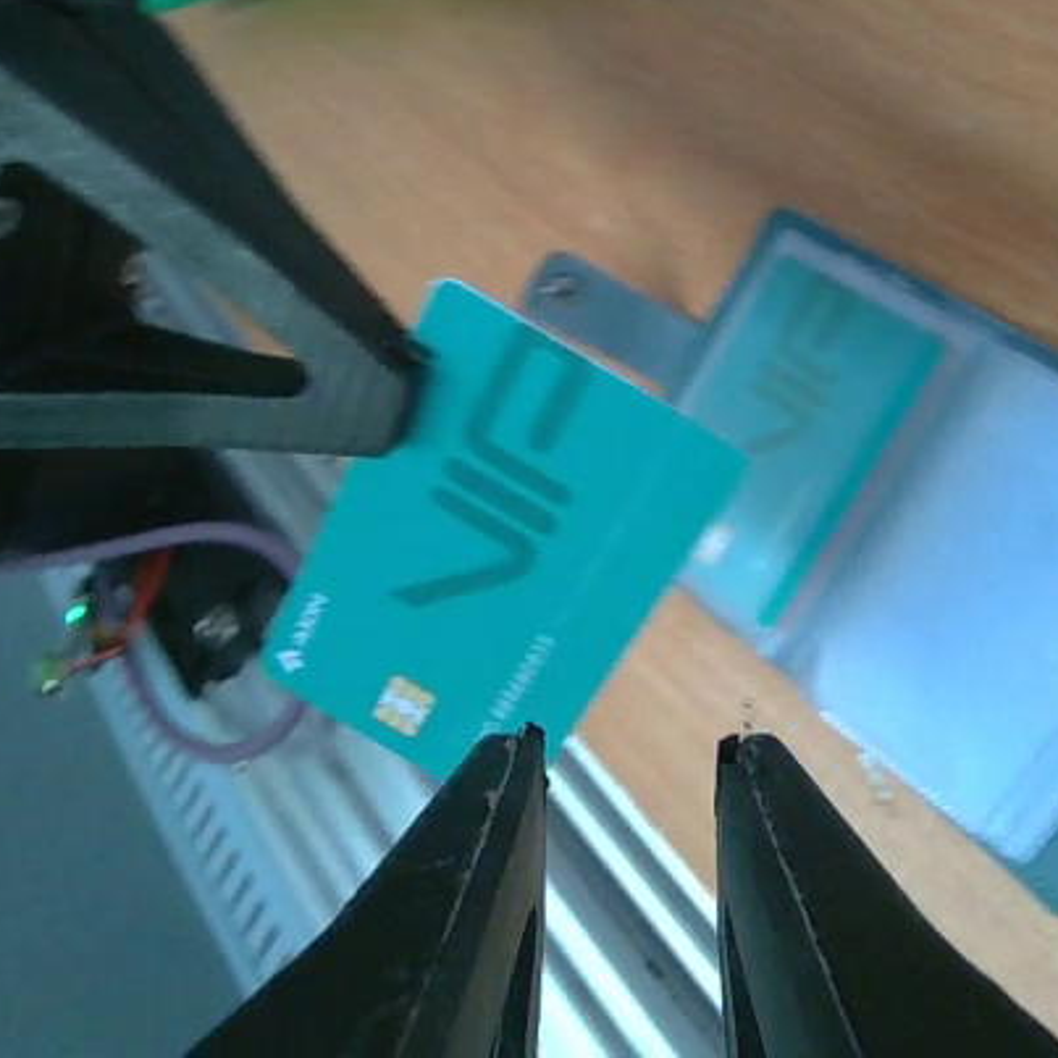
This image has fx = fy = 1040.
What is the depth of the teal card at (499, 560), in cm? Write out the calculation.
True span ≈ 5.3 cm
Edge pixels: (351, 472), (631, 639)
Span in the image = √((631 - 351)² + (639 - 472)²) = 326 px
Distance = focal length · true span / span in the image = 1040 · 5.3 / 326 = 16.9 cm
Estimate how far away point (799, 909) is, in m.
0.062
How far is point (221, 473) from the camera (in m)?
0.415
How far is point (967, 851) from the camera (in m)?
0.236
